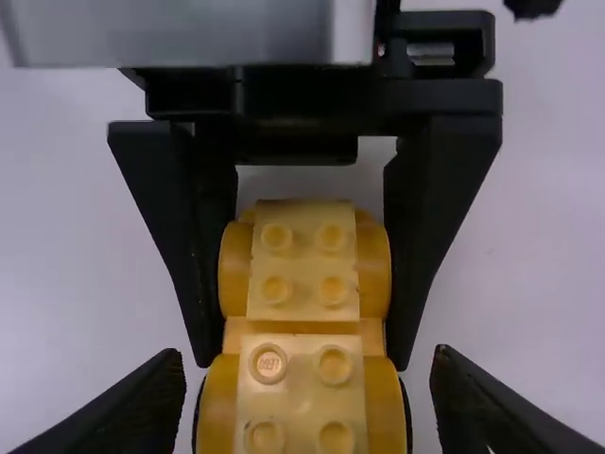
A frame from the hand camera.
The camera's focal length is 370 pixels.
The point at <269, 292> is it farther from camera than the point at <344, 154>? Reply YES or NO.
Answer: NO
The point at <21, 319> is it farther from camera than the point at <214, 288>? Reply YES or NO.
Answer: YES
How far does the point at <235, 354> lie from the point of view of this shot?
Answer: Approximately 10.2 centimetres.
